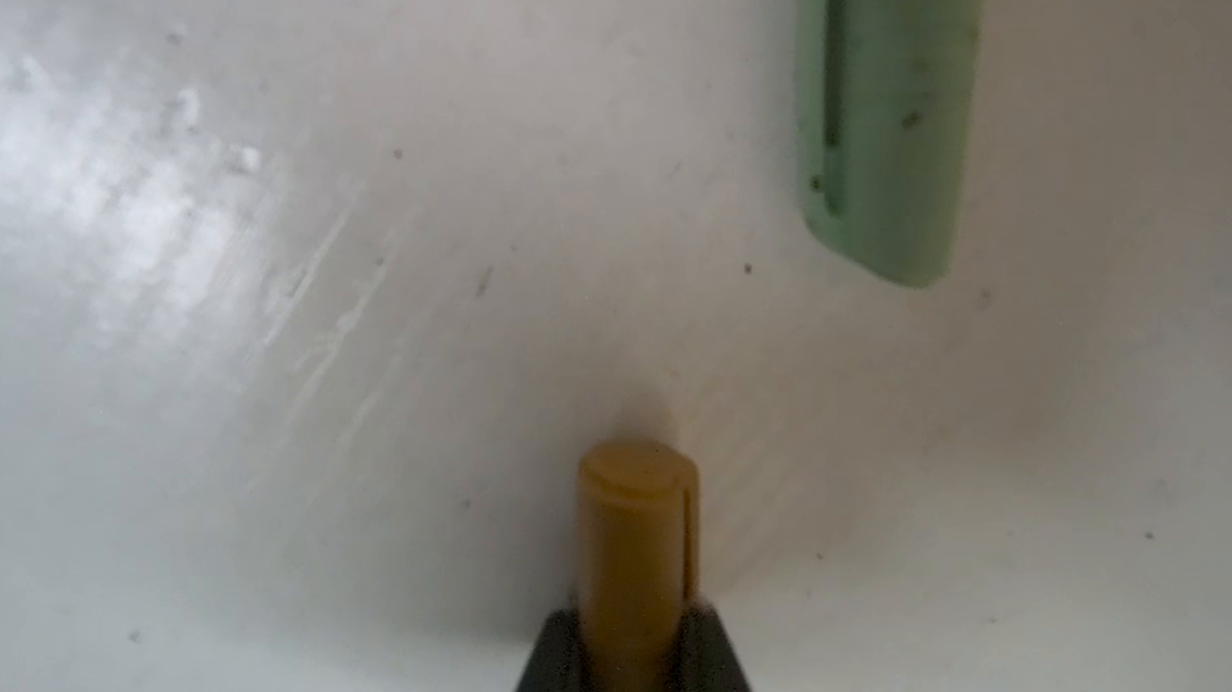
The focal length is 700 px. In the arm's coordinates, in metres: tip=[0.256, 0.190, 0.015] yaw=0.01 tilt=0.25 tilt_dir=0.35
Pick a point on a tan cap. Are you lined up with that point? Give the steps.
Tan cap: pixel (633, 540)
Spot straight below the gripper: (613, 615)
Gap right in the image ≈ -0.001 m
Gap up in the image ≈ 0.023 m
Image right, in the arm's axes = (cos(yaw), sin(yaw)) = (cos(0.01), sin(0.01)) = (1.000, 0.010)
Image up, in the arm's axes = (-sin(yaw), cos(yaw)) = (-0.010, 1.000)
Move = gap right × image right + gap up × image up = -0.001 × (1.000, 0.010) + 0.023 × (-0.010, 1.000) = (-0.001, 0.023) m
Goal = tip + move = (0.256, 0.190) + (-0.001, 0.023) = (0.255, 0.213) m
Length of the move = √((-0.001)² + 0.023²) = 0.023 m
Lined up (within 0.02 m)? 0.023 ≥ 0.02, so no
